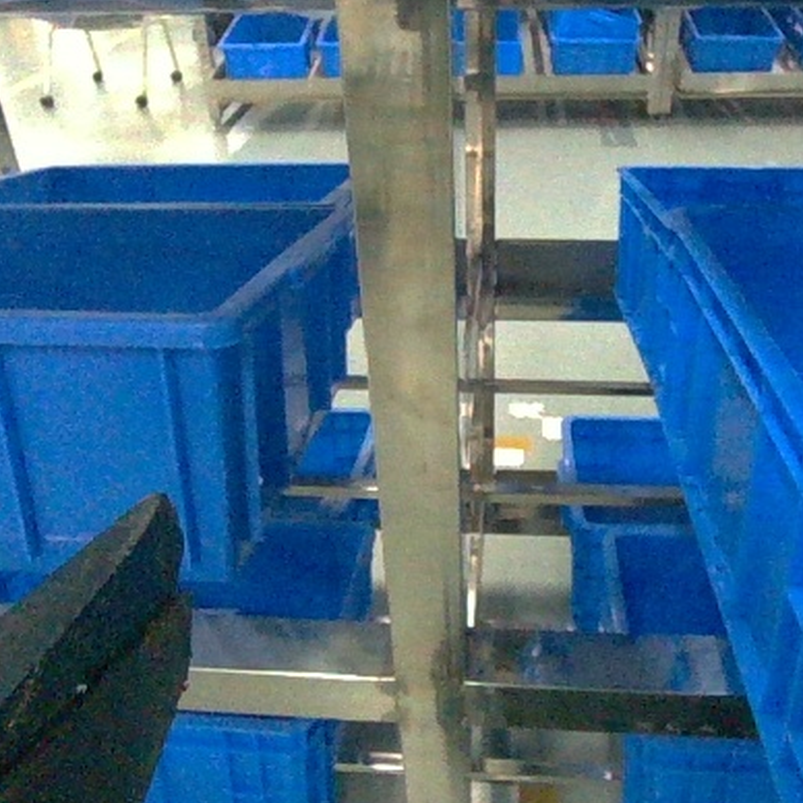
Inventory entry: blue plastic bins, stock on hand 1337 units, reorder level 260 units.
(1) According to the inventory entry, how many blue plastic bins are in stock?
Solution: The entry lists 1337 units of blue plastic bins on hand.
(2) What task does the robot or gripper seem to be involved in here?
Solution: It seems to be picking or placing items at racks of storage bins.
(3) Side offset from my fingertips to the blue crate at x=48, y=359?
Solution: 228 millimetres to the left
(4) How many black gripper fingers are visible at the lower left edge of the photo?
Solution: One
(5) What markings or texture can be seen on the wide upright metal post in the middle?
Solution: Its metal surface has dull, smudgy patches and darker stains.
